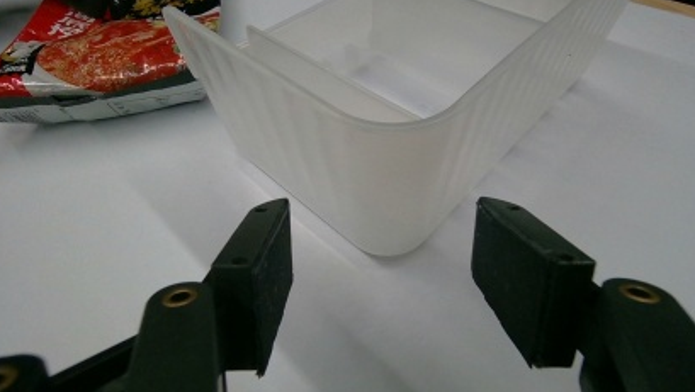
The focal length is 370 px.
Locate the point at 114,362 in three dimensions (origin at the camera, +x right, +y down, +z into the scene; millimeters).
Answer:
(-40, 29, 63)

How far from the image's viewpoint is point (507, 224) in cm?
8.3

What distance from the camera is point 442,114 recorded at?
10.1 cm

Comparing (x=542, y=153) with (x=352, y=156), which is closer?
(x=352, y=156)

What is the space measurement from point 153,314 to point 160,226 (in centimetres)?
14.7

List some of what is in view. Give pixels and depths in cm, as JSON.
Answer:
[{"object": "translucent plastic bin", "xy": [391, 165], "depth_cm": 11.2}]

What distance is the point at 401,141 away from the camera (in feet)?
0.338

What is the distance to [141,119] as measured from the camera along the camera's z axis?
248 millimetres

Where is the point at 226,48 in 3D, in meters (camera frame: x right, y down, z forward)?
(-0.042, -0.051, 0.129)

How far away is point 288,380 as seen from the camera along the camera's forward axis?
14.5 cm

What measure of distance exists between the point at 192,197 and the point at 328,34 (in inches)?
5.13

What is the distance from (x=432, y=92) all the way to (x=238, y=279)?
0.217 m

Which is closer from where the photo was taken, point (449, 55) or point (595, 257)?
point (595, 257)

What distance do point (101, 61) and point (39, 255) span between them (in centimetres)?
11.8

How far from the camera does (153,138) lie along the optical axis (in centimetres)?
23.6

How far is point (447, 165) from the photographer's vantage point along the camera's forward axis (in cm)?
13.0

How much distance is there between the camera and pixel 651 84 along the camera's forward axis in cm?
25.2

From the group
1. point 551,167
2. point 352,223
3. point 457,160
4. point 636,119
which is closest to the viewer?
point 457,160
